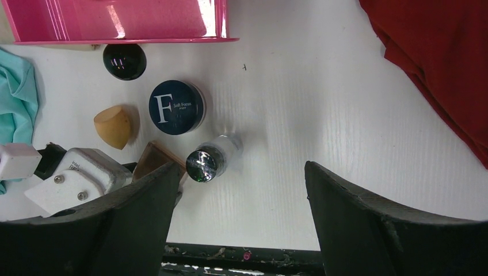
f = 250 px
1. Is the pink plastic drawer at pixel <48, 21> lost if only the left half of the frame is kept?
no
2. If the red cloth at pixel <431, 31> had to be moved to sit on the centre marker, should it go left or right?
left
